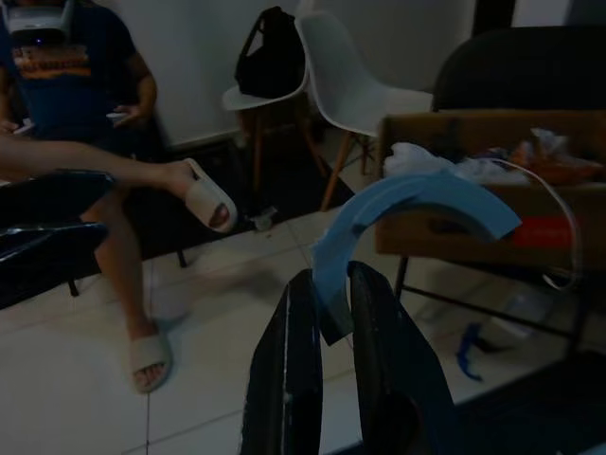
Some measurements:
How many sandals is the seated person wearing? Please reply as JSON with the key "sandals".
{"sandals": 2}

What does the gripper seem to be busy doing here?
Holding up a curved strip

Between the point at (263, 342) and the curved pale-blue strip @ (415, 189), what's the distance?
Approx. 5.3 cm.

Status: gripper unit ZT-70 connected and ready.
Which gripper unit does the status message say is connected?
Unit ZT-70

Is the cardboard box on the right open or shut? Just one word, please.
Open

